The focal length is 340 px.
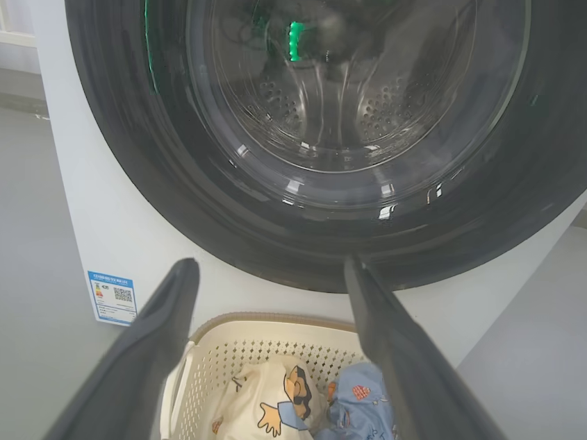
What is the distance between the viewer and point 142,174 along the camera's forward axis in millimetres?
356

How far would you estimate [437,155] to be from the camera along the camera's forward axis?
0.376 metres

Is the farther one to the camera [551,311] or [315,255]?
[551,311]

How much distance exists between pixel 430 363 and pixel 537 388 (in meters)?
0.755

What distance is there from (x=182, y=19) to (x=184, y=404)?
1.293 ft

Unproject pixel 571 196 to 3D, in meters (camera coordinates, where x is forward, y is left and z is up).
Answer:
(0.319, -0.256, 0.021)

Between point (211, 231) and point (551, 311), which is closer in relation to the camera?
point (211, 231)

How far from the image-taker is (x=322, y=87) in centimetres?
36.7

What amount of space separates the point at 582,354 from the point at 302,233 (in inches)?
29.49

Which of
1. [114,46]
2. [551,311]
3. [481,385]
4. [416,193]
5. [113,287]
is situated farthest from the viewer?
[551,311]

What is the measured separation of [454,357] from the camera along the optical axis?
53.4 centimetres

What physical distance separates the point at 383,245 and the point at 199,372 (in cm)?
28.4

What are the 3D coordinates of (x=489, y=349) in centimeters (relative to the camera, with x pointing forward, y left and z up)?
(68.9, -39.4, -26.2)

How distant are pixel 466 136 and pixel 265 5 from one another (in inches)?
9.24

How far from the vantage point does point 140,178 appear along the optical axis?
0.358 m

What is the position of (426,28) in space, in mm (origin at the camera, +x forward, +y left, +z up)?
(325, -123, 178)

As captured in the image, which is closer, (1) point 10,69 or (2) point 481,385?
(2) point 481,385

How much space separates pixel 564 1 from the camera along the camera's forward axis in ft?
0.851

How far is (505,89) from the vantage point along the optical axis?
313 millimetres

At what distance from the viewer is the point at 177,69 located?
1.069 feet

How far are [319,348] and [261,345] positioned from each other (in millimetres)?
86

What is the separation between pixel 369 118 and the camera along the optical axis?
15.09 inches

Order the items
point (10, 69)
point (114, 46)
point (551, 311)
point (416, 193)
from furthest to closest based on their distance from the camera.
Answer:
point (10, 69)
point (551, 311)
point (416, 193)
point (114, 46)
